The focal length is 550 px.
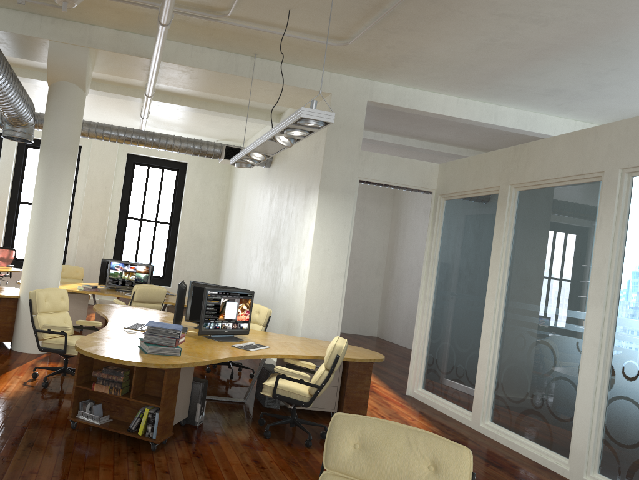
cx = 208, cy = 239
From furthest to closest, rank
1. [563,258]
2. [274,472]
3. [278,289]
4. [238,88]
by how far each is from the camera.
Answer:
[278,289] > [238,88] > [563,258] > [274,472]

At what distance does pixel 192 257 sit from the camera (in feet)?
47.6

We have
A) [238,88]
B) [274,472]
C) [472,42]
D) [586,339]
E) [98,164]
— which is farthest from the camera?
[98,164]

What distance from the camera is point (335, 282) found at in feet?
25.8

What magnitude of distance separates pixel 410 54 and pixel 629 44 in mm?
2206

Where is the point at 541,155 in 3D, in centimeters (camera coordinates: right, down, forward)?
(369, -94, 614)

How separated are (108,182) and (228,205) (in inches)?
122

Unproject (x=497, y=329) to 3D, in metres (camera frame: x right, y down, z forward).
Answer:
(3.39, 1.05, 6.51)

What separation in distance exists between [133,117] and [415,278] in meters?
7.88

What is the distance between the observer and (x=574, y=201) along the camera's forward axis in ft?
18.7

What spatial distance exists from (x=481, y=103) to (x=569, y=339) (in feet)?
13.4

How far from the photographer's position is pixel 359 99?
7930 mm

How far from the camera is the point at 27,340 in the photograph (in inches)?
293

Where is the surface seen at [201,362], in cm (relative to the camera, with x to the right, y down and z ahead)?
(-6, 104, 469)

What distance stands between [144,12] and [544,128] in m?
6.22

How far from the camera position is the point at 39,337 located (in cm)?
600

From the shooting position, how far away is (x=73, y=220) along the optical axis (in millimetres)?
14015

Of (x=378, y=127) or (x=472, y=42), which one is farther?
(x=378, y=127)

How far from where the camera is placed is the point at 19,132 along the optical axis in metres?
9.12

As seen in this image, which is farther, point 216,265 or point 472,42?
point 216,265

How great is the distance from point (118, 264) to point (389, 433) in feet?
27.0

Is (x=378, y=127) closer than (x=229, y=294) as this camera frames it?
No

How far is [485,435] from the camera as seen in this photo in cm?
640
